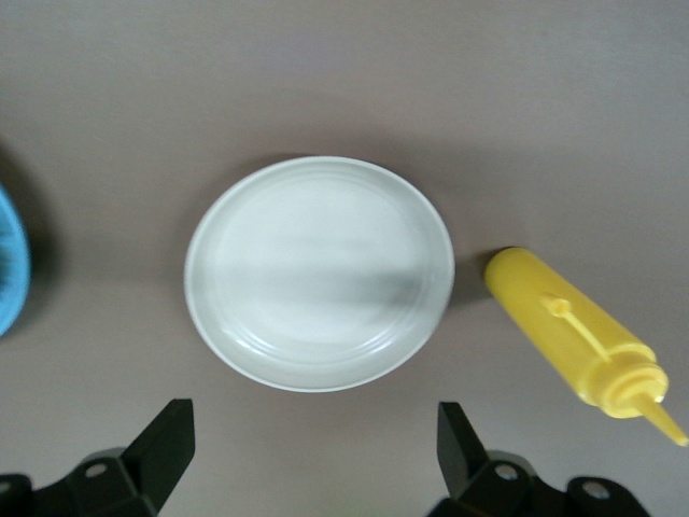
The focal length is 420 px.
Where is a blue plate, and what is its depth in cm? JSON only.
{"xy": [15, 257], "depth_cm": 27.8}
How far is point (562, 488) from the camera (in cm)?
50.0
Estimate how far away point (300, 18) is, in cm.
25.7
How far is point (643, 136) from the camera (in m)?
0.325
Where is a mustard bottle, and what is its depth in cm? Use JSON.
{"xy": [614, 372], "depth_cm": 23.0}
